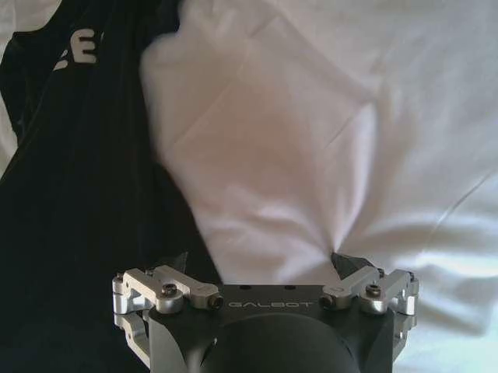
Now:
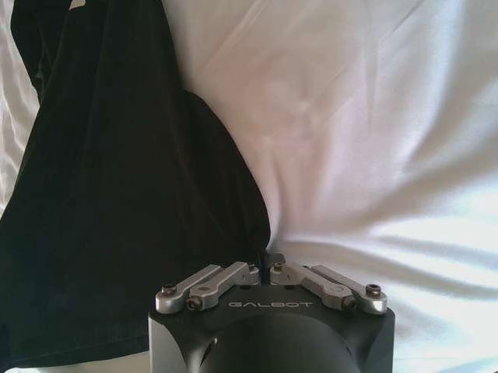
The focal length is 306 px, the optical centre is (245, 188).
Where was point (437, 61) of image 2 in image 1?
[361, 168]
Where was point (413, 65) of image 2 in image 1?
[343, 168]
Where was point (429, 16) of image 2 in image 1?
[354, 131]
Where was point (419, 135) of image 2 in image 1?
[346, 227]
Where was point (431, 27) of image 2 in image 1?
[356, 140]
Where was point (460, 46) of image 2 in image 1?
[376, 158]
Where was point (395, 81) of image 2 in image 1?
[329, 180]
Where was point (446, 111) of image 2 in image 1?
[367, 210]
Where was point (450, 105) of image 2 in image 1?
[370, 205]
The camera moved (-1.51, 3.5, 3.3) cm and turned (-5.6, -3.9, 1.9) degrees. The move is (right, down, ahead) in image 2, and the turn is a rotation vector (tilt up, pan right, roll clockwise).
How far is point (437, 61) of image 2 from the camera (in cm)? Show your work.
Match in image 1: (361, 168)
Lens distortion: small
Without the rotation = (361, 168) rotated by (5.6, 3.9, -1.9) degrees = (386, 132)
Disparity in y = 132 - 61 = 71 px
Pixels from centre = 132 - 188 = -56 px
Depth = (focal length · move down - pixels from centre · move ahead) / disparity = (306 · 3.5 - (-56) · 3.3) / 71 = (1071 - (-184.8)) / 71 = 1255.8 / 71 = 17.7 cm
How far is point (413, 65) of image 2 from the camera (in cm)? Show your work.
Match in image 1: (343, 168)
Lens distortion: small
Without the rotation = (343, 168) rotated by (5.6, 3.9, -1.9) degrees = (367, 133)
Disparity in y = 133 - 65 = 68 px
Pixels from centre = 133 - 188 = -55 px
Depth = (focal length · move down - pixels from centre · move ahead) / disparity = (306 · 3.5 - (-55) · 3.3) / 68 = (1071 - (-181.5)) / 68 = 1252.5 / 68 = 18.4 cm
